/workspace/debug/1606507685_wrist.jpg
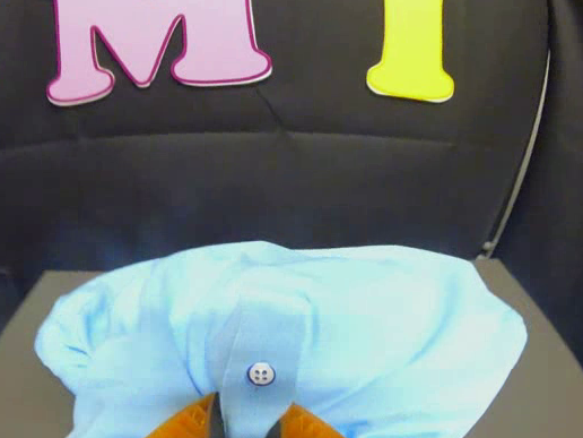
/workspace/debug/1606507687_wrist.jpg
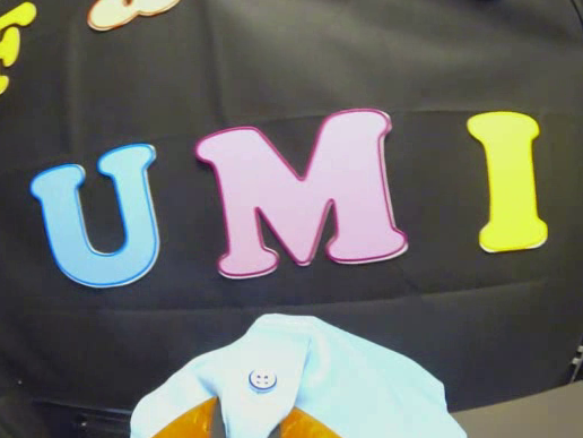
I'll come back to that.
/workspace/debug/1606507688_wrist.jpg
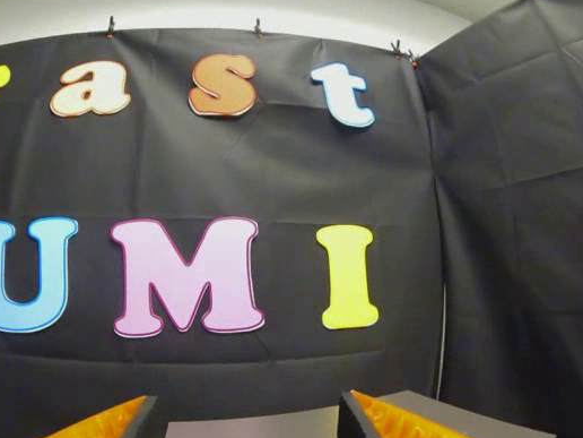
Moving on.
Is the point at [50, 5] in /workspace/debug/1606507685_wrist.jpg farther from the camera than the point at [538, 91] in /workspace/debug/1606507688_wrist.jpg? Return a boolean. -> False
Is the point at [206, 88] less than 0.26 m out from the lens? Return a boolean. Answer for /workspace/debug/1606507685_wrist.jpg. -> False
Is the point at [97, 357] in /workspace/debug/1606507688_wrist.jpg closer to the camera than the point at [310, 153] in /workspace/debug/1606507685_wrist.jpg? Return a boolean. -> False
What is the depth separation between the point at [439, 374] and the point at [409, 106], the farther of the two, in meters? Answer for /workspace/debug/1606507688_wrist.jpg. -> 0.236 m
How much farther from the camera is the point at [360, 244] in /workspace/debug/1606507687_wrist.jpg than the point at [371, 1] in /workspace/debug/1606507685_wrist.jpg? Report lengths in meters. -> 0.202 m
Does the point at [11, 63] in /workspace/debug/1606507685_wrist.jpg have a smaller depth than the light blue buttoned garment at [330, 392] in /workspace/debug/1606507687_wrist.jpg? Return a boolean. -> False
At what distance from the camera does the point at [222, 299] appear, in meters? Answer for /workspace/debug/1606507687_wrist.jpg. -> 0.718 m
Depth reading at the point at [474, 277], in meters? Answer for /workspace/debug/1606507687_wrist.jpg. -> 0.669 m
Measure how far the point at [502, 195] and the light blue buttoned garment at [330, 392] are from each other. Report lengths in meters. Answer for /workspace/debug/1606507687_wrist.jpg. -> 0.667 m
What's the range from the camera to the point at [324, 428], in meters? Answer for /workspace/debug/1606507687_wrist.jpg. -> 0.105 m
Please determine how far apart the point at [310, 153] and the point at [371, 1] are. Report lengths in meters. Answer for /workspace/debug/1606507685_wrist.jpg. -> 0.316 m
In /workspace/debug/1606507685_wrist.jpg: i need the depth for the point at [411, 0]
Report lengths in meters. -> 0.482 m
